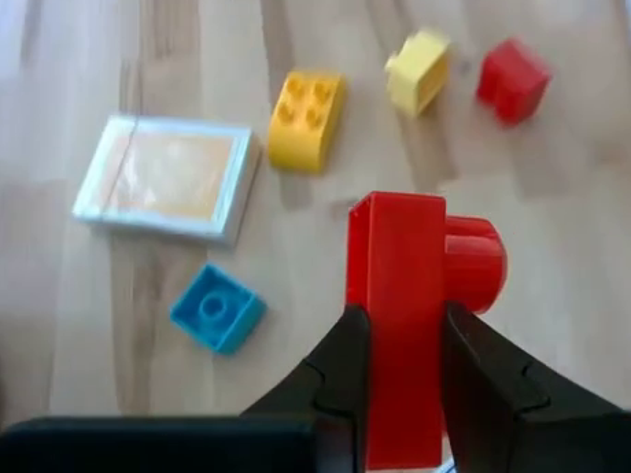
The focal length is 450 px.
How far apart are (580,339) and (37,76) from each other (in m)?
0.382

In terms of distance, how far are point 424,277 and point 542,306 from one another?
144 millimetres

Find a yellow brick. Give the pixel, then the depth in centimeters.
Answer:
[417, 71], 23.5 centimeters

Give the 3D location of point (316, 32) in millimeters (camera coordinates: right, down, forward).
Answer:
(1, -136, 299)

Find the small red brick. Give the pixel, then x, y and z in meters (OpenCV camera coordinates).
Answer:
(512, 80), at (0.103, -0.082, 0.223)

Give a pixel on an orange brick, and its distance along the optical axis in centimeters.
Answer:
(302, 122), 25.3 centimeters

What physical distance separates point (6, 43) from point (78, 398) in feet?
0.877

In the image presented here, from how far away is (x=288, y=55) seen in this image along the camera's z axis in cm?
29.6

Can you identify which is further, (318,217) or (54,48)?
(54,48)

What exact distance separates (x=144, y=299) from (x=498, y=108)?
0.226m

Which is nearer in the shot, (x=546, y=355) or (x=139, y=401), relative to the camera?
(x=546, y=355)

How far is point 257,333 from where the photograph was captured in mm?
236

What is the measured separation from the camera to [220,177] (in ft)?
0.823

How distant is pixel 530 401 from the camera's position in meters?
0.058

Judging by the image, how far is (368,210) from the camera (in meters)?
0.107

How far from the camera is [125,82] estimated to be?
31.4cm

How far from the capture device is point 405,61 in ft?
0.787

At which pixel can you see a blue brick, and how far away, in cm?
(217, 307), 22.9 cm

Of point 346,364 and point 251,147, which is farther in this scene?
point 251,147

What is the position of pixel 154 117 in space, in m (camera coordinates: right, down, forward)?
(-0.103, -0.077, 0.299)

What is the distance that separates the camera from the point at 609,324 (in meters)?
0.202

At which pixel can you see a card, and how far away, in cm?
(166,177), 25.7 cm
